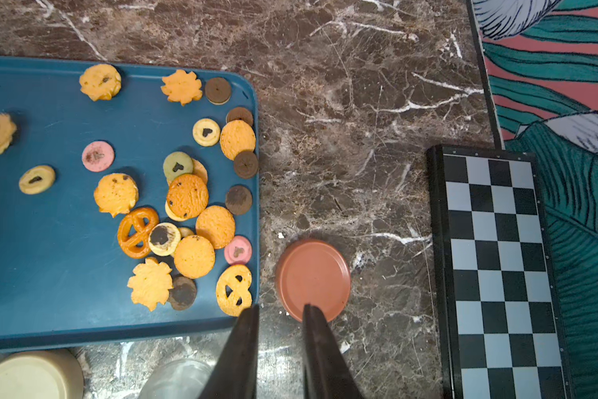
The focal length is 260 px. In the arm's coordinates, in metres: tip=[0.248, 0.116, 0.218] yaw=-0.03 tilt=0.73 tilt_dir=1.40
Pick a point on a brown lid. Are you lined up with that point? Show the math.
Brown lid: pixel (312, 274)
Going straight down, the gripper lands at: (256, 270)
Offset right in the image ≈ 0.060 m
Offset up in the image ≈ -0.003 m
Image right, in the arm's axes = (cos(yaw), sin(yaw)) = (cos(-0.03), sin(-0.03)) = (1.000, -0.030)
Image up, in the arm's axes = (-sin(yaw), cos(yaw)) = (0.030, 1.000)
Move = offset right * image right + offset up * image up = 0.060 * (1.000, -0.030) + (-0.003) * (0.030, 1.000) = (0.060, -0.005) m
Goal = tip + move = (0.248, 0.116) + (0.060, -0.005) = (0.308, 0.111) m
Distance to move = sqrt(0.060^2 + (-0.005)^2) = 0.060 m
Lined up (within 0.02 m)? 0.060 >= 0.02, so no
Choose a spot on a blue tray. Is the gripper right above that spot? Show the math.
Blue tray: pixel (25, 283)
Going straight down, the gripper lands at: (256, 270)
Offset right in the image ≈ -0.224 m
Offset up in the image ≈ -0.011 m
Image right, in the arm's axes = (cos(yaw), sin(yaw)) = (cos(-0.03), sin(-0.03)) = (1.000, -0.030)
Image up, in the arm's axes = (-sin(yaw), cos(yaw)) = (0.030, 1.000)
Move = offset right * image right + offset up * image up = -0.224 * (1.000, -0.030) + (-0.011) * (0.030, 1.000) = (-0.224, -0.004) m
Goal = tip + move = (0.248, 0.116) + (-0.224, -0.004) = (0.024, 0.112) m
Distance to move = sqrt((-0.224)^2 + (-0.004)^2) = 0.224 m
Lined up (within 0.02 m)? 0.224 >= 0.02, so no
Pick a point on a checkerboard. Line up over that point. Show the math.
Checkerboard: pixel (500, 327)
Going straight down, the gripper lands at: (256, 270)
Offset right in the image ≈ 0.275 m
Offset up in the image ≈ -0.056 m
Image right, in the arm's axes = (cos(yaw), sin(yaw)) = (cos(-0.03), sin(-0.03)) = (1.000, -0.030)
Image up, in the arm's axes = (-sin(yaw), cos(yaw)) = (0.030, 1.000)
Move = offset right * image right + offset up * image up = 0.275 * (1.000, -0.030) + (-0.056) * (0.030, 1.000) = (0.273, -0.064) m
Goal = tip + move = (0.248, 0.116) + (0.273, -0.064) = (0.521, 0.052) m
Distance to move = sqrt(0.273^2 + (-0.064)^2) = 0.280 m
Lined up already (within 0.02 m)? 0.280 >= 0.02, so no
